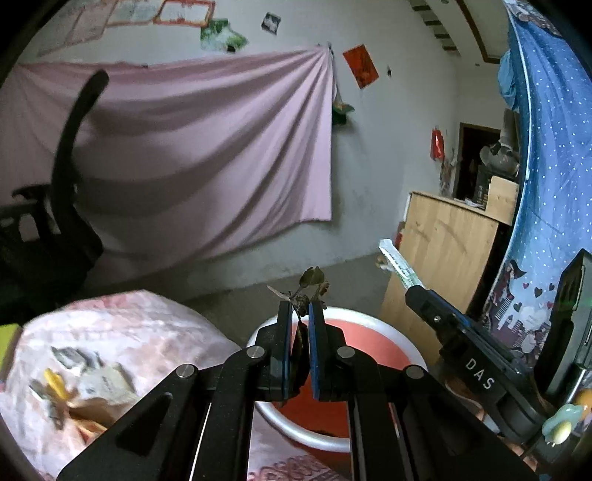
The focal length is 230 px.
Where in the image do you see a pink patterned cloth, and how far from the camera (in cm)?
(141, 318), 24.4 cm

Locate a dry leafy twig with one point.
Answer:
[313,279]

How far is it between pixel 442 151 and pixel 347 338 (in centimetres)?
292.8

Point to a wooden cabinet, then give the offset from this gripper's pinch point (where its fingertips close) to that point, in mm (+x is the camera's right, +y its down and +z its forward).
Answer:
[444, 252], offset (576, -25, 628)

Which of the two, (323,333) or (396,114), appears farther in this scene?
(396,114)

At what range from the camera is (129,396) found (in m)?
0.149

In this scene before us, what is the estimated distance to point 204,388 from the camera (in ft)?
0.213

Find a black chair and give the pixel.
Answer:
(67, 185)

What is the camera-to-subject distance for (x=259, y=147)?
102.3cm

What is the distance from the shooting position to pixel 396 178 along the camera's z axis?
6.329 ft

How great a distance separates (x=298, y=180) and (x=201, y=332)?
1088mm

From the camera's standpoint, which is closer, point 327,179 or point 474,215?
point 474,215

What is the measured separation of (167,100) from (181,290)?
36.07 inches

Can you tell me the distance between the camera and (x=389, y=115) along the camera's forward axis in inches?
62.56

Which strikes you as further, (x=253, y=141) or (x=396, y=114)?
(x=396, y=114)

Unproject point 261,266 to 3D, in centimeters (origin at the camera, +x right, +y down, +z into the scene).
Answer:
(-21.4, 10.0, 133.8)

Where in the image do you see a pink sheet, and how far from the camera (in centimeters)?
(207, 148), 87.0 centimeters

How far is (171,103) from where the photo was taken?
0.686 m

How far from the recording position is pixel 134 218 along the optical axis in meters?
0.762

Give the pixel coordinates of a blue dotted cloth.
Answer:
[548, 148]

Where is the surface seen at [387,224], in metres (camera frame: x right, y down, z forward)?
(0.870, -0.244, 2.072)

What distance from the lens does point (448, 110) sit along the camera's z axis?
7.897 ft

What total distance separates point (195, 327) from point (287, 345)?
0.812ft
